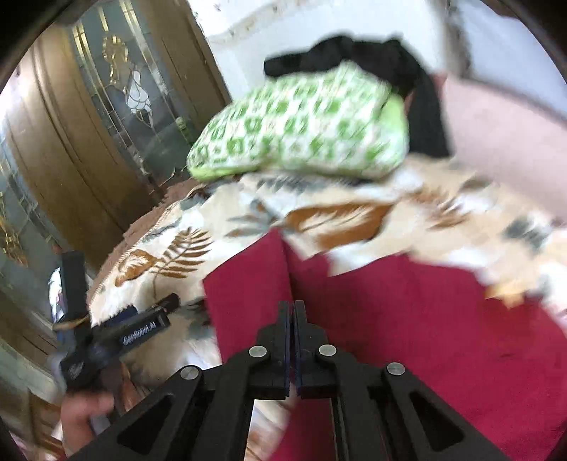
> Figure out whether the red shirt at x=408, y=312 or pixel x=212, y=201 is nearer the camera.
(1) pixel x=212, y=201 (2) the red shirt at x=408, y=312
2
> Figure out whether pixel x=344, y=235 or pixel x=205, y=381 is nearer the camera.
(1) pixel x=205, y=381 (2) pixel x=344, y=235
1
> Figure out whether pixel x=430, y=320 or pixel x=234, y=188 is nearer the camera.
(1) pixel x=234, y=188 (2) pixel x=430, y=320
2
